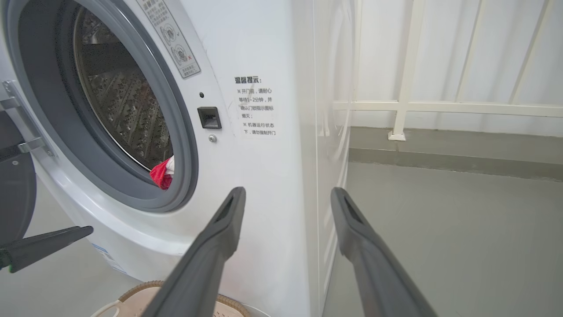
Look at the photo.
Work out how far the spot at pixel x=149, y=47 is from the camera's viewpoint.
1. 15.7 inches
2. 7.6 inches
2
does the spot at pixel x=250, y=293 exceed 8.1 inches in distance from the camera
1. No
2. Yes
2
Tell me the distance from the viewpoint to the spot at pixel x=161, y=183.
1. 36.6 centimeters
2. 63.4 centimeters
1
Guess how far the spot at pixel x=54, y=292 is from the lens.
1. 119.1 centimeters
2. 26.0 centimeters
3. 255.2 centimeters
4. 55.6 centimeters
4
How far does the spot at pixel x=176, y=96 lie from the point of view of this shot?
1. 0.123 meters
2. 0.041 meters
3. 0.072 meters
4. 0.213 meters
4
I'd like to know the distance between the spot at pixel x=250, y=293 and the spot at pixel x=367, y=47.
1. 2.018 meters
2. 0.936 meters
2
